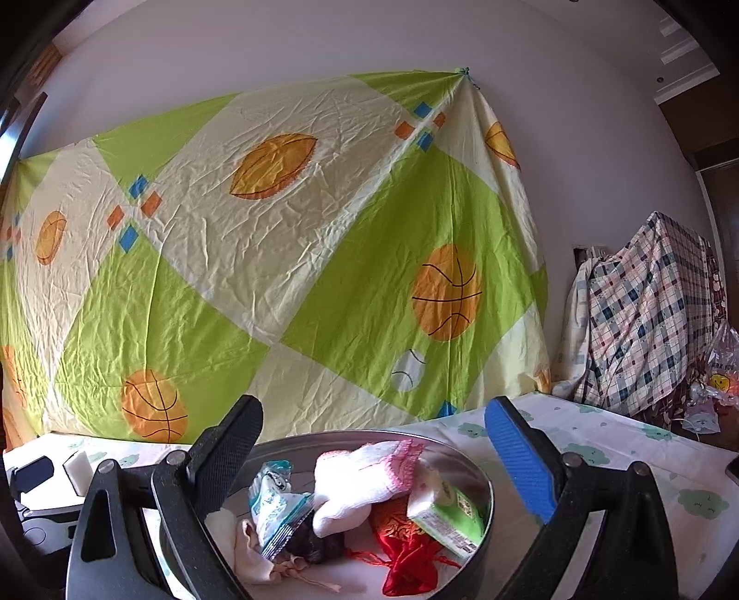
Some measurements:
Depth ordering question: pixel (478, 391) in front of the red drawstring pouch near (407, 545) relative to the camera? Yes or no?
No
